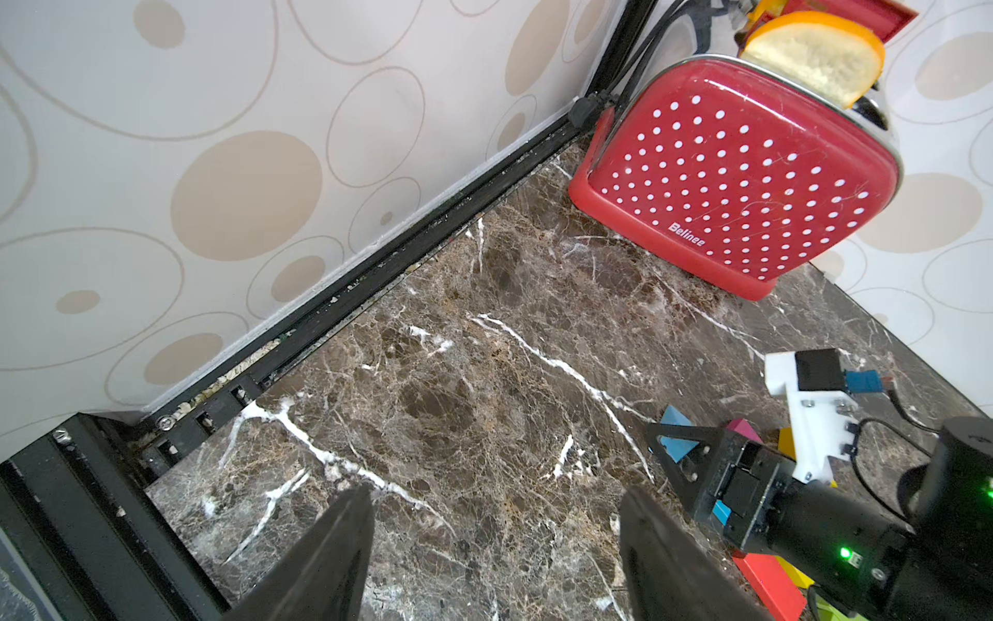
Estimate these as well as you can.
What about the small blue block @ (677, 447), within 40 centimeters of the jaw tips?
yes

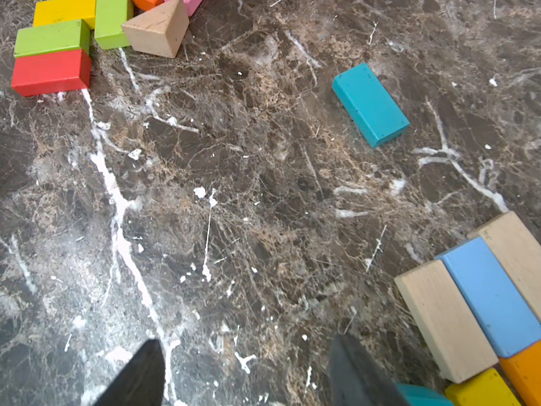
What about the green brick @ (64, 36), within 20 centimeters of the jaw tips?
no

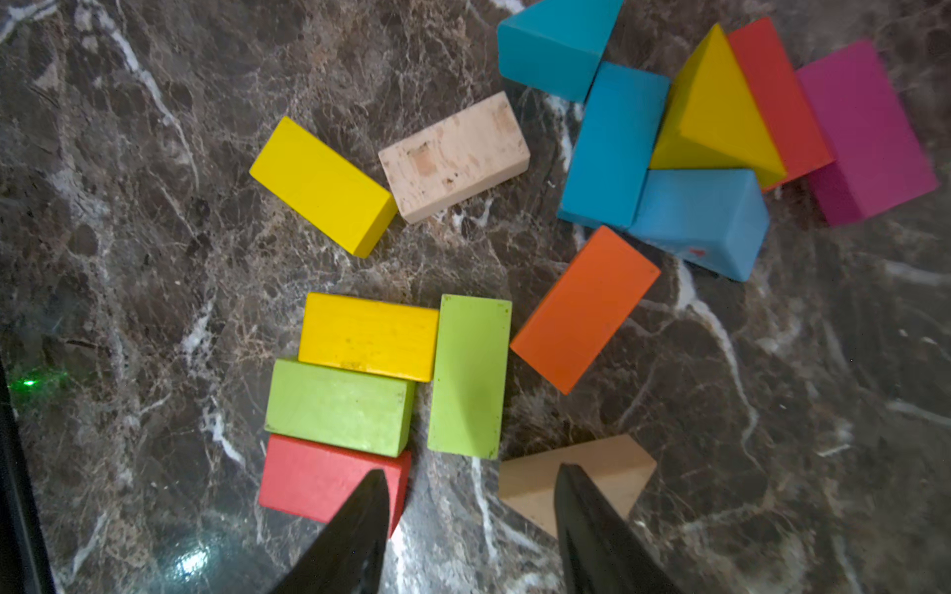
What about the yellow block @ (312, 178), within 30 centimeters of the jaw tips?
yes

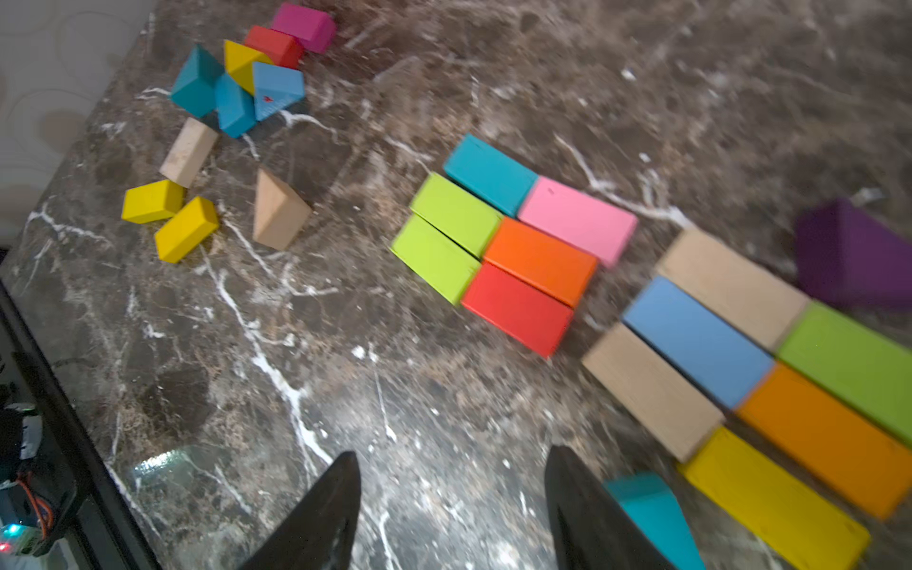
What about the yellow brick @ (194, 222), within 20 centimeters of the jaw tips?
no

